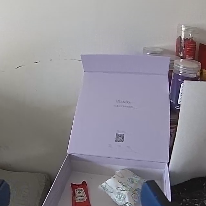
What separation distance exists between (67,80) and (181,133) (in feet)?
1.368

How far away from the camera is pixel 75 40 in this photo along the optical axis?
23.05 inches

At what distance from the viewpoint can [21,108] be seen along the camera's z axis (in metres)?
0.707

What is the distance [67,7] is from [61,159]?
1.941 feet

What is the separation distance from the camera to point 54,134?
29.43 inches

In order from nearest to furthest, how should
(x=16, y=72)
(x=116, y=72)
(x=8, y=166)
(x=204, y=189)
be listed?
(x=204, y=189) < (x=116, y=72) < (x=16, y=72) < (x=8, y=166)

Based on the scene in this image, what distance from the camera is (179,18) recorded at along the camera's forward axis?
0.534 meters

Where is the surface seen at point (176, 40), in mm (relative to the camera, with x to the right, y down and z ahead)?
(213, -181, 529)

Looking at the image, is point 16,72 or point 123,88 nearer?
point 123,88

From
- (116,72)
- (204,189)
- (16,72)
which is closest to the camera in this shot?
(204,189)

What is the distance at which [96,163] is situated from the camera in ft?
1.403

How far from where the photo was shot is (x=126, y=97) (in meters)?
0.478

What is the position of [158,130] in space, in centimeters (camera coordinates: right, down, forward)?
(12.4, 5.9, 43.0)

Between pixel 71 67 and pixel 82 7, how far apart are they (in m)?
0.195

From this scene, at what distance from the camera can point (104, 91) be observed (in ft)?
1.619

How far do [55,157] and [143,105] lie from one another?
0.499m

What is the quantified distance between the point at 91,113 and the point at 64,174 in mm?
156

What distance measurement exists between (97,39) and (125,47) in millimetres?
86

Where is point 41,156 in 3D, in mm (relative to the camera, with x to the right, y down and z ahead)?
(-260, 227, 805)

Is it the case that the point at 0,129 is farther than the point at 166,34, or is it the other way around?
the point at 0,129

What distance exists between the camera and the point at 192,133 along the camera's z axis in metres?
0.344

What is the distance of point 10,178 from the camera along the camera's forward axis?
767 mm
